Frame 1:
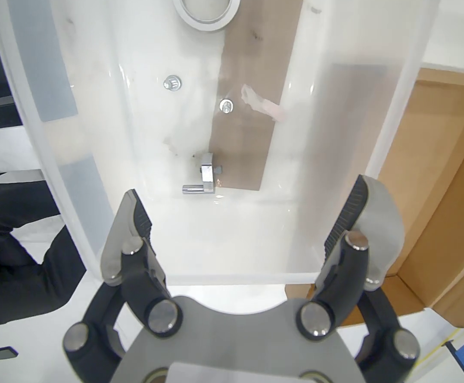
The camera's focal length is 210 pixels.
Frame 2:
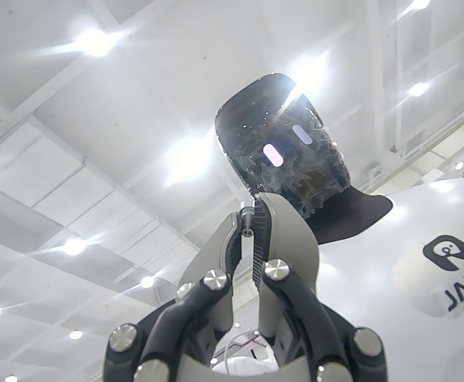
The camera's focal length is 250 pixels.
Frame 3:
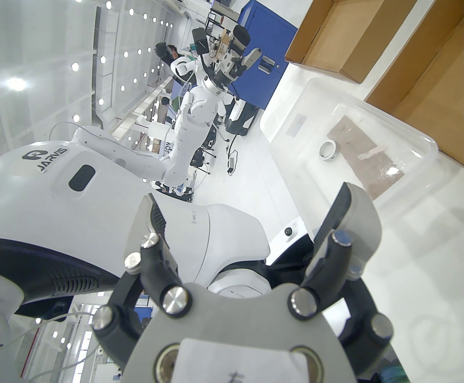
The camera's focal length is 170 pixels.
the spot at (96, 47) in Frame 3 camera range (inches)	150.9
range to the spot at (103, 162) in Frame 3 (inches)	13.8
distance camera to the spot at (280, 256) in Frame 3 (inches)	36.5
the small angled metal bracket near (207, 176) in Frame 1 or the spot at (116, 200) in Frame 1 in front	small angled metal bracket near (207, 176) in Frame 1
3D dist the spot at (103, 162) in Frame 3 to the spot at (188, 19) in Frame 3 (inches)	296.1
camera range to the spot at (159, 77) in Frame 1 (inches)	6.8
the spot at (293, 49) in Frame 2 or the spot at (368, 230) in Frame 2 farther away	spot at (293, 49) in Frame 2
